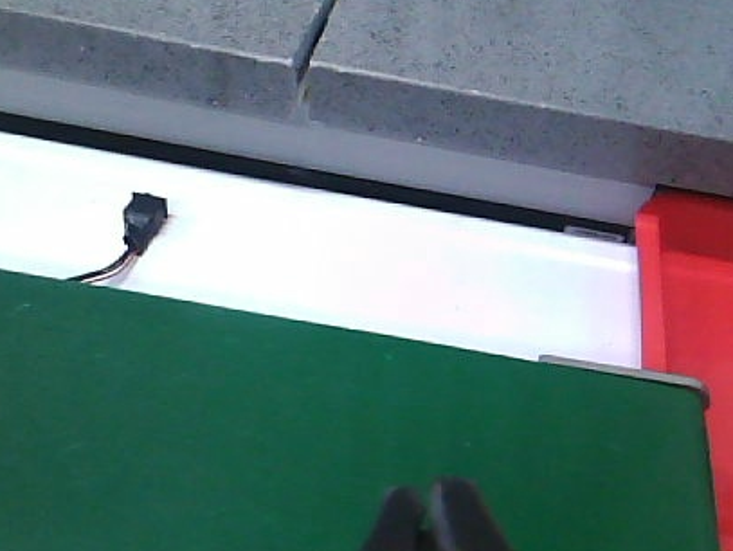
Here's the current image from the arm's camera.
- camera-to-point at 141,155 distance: 0.593 m.
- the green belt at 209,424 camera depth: 0.362 m.
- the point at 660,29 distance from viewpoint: 0.572 m.
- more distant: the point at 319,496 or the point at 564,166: The point at 564,166.
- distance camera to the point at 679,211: 0.538 m.
